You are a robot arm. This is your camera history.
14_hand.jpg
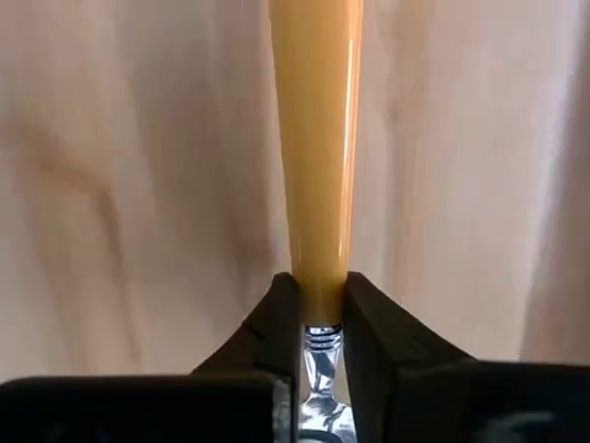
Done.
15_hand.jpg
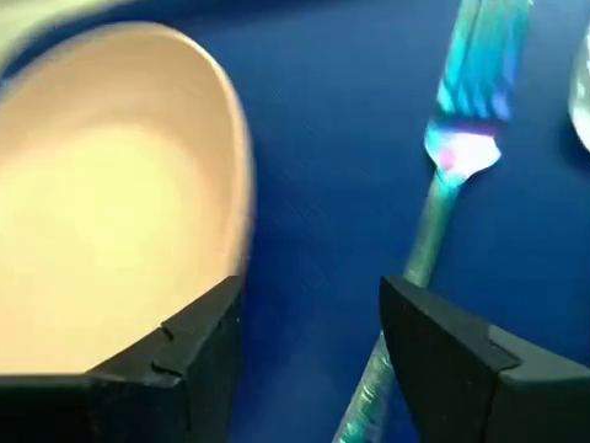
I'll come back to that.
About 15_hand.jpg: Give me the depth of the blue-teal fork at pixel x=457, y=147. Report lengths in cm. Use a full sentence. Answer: The z-distance from the camera to the blue-teal fork at pixel x=457, y=147 is 16.5cm.
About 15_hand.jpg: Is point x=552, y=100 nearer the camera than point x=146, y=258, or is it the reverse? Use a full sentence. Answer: Weighing point x=552, y=100 against point x=146, y=258 for camera distance, the nearer is point x=552, y=100.
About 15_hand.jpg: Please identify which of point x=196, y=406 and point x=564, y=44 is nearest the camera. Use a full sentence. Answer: Of the two, point x=196, y=406 and point x=564, y=44, the one nearest the camera is point x=196, y=406.
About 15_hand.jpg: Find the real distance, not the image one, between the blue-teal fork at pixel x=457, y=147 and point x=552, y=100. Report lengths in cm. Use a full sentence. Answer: A string stretched from the blue-teal fork at pixel x=457, y=147 to point x=552, y=100 would measure 3.8cm.
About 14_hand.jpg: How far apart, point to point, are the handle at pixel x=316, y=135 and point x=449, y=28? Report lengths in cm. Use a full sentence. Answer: The real-world distance between the handle at pixel x=316, y=135 and point x=449, y=28 is approximately 6.0cm.
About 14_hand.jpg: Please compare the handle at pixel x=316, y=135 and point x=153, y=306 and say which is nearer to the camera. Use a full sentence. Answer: Comparing the handle at pixel x=316, y=135 and point x=153, y=306, the smaller distance from the camera belongs to the handle at pixel x=316, y=135.
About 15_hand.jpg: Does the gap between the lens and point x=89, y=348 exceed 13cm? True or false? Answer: True.
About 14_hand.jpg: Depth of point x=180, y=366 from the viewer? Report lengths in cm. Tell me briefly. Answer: The depth at point x=180, y=366 is 14.3cm.
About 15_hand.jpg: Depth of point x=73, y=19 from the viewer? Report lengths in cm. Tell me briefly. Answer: The photo places point x=73, y=19 at a depth of 29.3cm.
